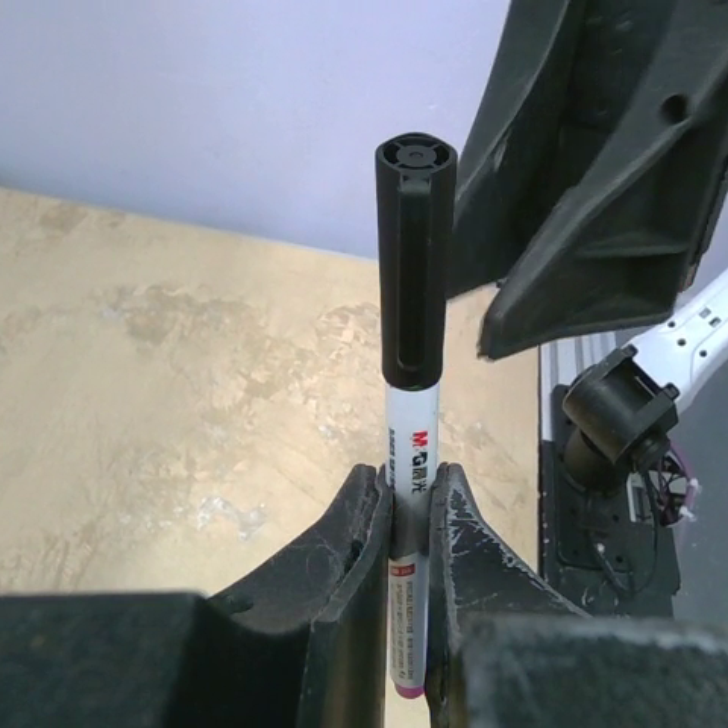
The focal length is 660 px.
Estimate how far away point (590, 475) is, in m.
0.592
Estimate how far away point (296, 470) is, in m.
0.582
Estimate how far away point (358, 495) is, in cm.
12.0
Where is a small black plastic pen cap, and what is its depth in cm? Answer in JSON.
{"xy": [414, 158], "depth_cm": 9.8}
